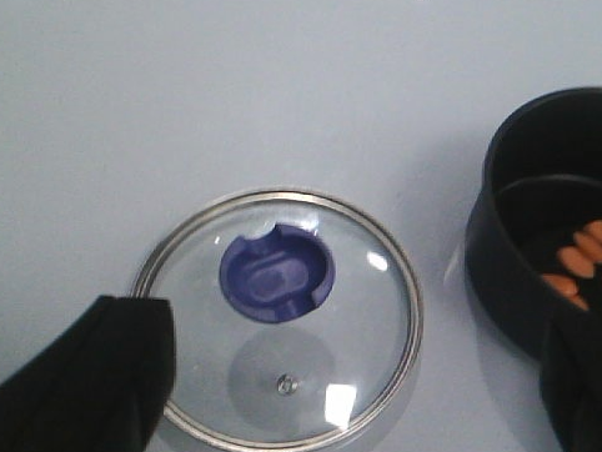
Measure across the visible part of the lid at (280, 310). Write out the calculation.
Real span ≈ 16.9 cm
Opposite edges: (250, 193), (317, 448)
Apparent span = √((317 − 250)² + (448 − 193)²) = 264 px
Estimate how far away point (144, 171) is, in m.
0.420
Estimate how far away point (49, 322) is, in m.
0.358
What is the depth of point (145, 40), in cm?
48.8
